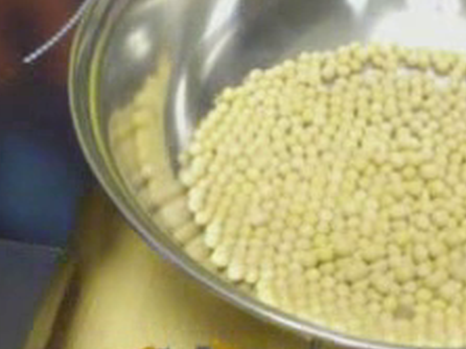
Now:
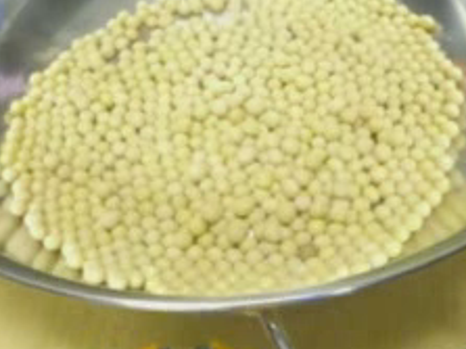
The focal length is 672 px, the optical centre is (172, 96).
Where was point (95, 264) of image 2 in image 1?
[371, 331]
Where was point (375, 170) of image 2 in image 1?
out of view
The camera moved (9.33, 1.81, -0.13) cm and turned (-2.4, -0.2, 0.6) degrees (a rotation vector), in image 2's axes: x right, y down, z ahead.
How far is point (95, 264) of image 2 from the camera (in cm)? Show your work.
In image 1: (371, 331)
Lens distortion: too large to triangulate
Depth ≈ 21.1 cm
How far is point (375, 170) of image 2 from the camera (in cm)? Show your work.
In image 1: out of view, so can't triangulate
Depth ≈ 22.7 cm
